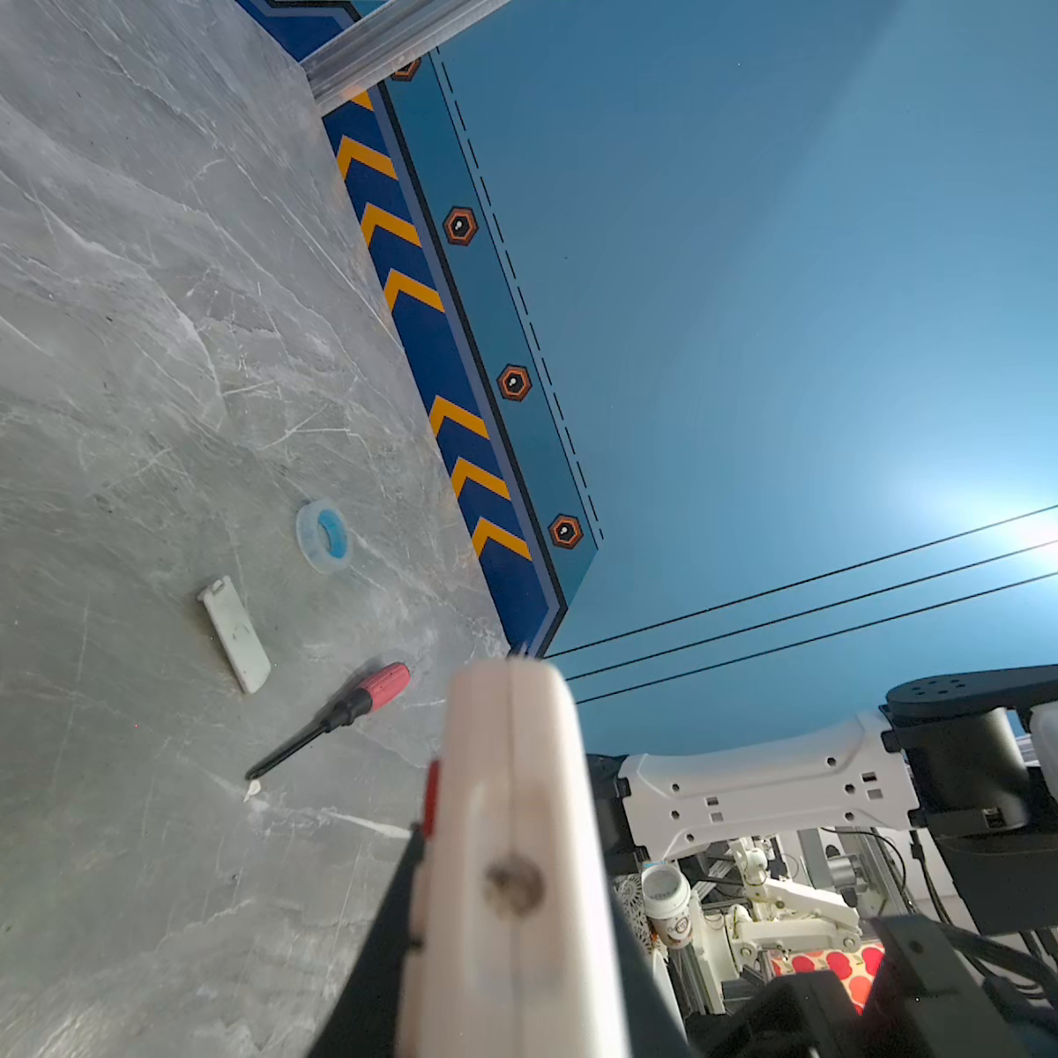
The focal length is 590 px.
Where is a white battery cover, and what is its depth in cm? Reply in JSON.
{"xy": [235, 636], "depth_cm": 32.4}
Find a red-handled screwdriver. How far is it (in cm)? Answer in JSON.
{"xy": [334, 715], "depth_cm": 38.1}
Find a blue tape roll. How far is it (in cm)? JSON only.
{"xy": [324, 534], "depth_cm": 44.2}
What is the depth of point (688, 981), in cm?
120.5
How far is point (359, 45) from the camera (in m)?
0.72
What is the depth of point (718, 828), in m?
0.44
